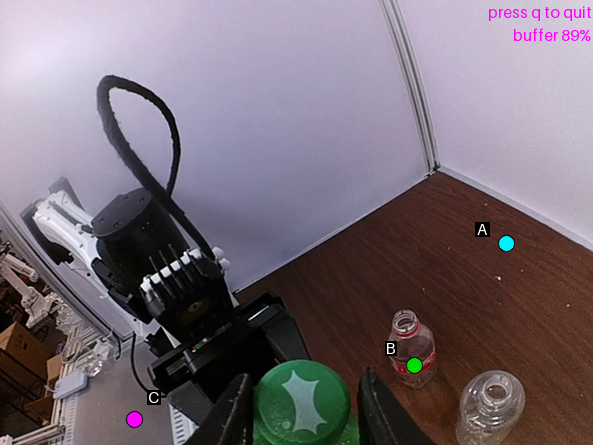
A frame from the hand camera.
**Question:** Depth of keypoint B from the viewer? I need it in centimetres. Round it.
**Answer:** 34

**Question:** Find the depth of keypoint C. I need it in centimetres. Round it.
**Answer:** 51

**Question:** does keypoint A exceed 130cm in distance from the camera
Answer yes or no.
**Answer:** no

